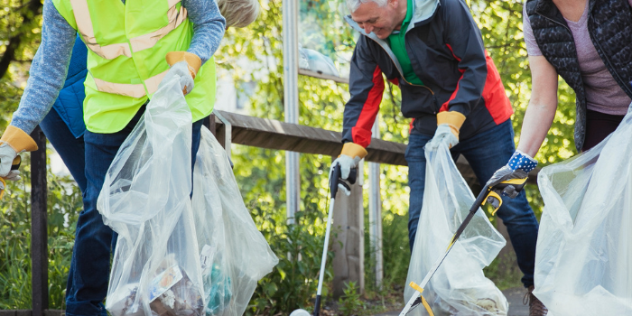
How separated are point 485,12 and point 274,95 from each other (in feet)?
8.49

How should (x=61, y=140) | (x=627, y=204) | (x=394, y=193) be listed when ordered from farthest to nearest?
(x=394, y=193), (x=61, y=140), (x=627, y=204)

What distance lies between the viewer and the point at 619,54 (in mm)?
3014

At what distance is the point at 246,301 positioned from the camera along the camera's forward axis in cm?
329

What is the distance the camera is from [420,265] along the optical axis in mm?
3720

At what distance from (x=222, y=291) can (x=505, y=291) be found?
3.14m

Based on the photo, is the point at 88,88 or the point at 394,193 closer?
the point at 88,88

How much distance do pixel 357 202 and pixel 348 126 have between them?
0.81 metres

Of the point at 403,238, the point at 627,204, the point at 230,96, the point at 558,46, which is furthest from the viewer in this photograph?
the point at 230,96

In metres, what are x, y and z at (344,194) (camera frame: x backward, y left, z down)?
(-4.76, -0.15, 0.19)

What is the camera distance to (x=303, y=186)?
917 centimetres

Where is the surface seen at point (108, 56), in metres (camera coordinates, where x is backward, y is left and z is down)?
(-3.15, 0.71, -0.35)

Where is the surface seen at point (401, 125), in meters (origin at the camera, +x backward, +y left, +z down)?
(-8.33, -0.79, -0.30)

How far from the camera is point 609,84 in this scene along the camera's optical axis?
3.10 metres

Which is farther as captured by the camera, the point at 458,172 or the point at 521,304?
the point at 521,304

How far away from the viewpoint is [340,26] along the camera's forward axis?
18.7ft

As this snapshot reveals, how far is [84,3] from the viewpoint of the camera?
313 centimetres

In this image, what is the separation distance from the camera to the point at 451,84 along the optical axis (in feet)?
13.2

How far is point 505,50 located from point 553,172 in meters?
5.16

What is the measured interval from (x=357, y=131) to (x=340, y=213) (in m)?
0.87

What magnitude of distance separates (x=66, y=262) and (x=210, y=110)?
1.83m

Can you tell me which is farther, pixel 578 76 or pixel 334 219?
pixel 334 219

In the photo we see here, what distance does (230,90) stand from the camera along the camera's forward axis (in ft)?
43.8
